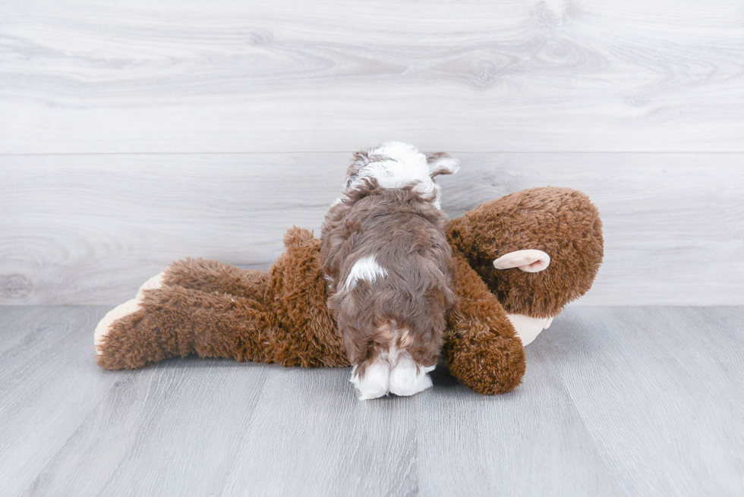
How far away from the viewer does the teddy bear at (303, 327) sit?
~79.2 cm
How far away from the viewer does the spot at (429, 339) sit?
~72.2 cm
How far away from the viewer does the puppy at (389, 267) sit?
~71.6 cm
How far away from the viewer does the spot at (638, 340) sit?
~86.5 cm
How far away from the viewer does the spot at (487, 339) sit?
~73.7 cm
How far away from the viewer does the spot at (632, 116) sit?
~88.6 cm
